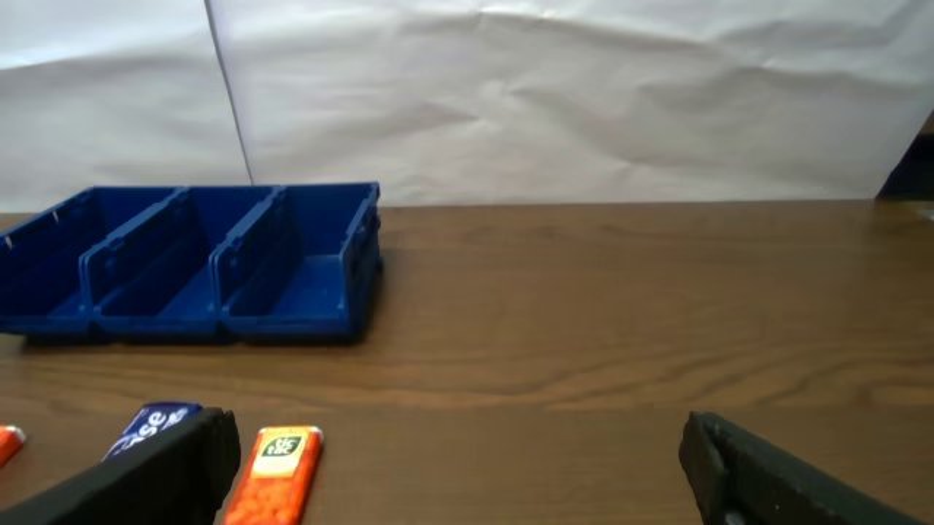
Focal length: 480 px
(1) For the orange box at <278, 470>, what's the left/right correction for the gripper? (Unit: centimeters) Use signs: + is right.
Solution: -10.5
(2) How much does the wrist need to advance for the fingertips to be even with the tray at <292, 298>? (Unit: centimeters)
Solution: 29.3
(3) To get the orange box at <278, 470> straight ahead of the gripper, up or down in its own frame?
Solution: down
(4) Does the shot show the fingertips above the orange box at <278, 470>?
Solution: yes
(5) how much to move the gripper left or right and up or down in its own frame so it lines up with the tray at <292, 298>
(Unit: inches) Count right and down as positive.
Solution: -6.4, 6.2
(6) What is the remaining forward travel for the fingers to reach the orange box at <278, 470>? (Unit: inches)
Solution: 4.0
